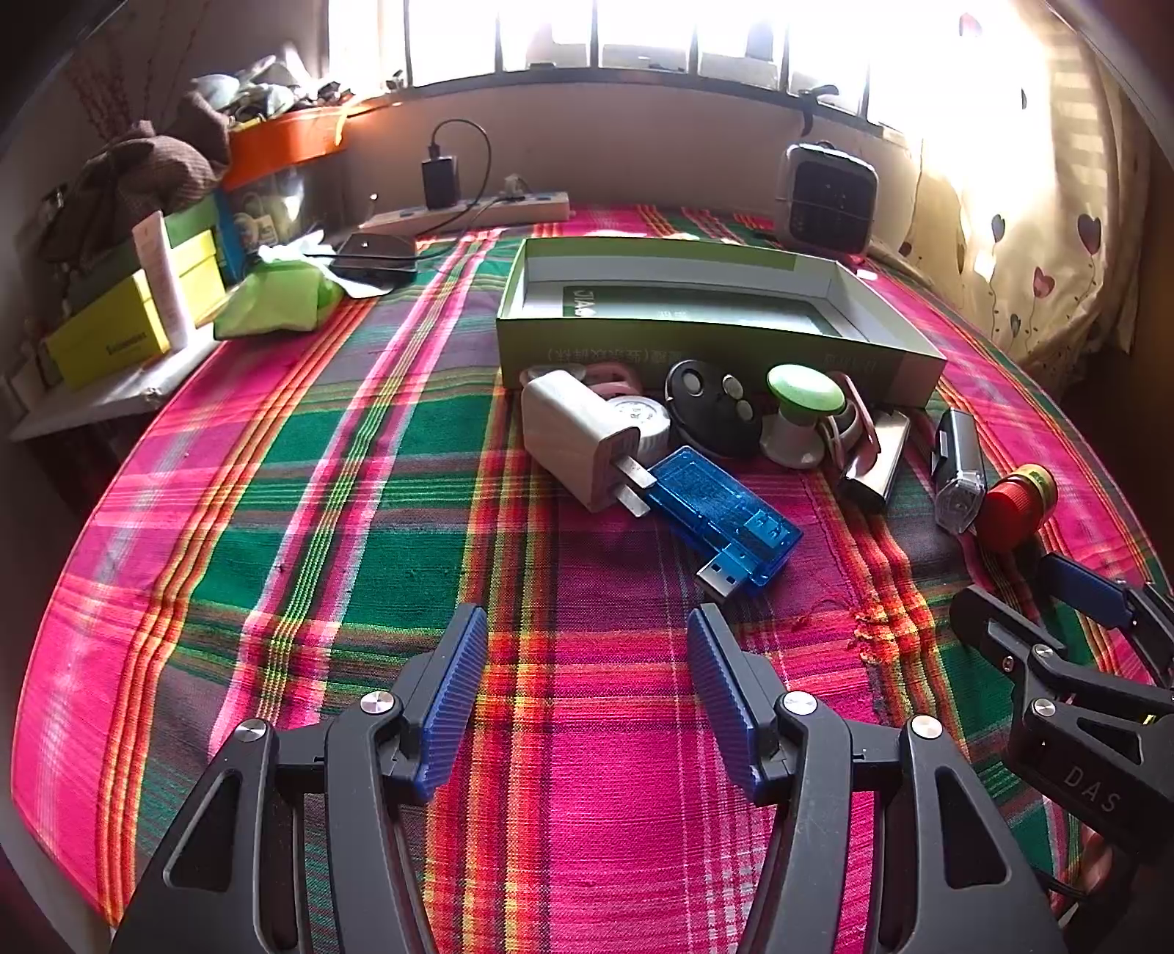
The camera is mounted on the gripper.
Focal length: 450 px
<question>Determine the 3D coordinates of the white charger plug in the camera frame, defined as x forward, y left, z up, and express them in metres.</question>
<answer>0.139, 0.004, 0.021</answer>
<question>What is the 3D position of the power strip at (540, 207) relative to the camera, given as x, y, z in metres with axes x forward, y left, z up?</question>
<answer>0.439, 0.052, 0.334</answer>
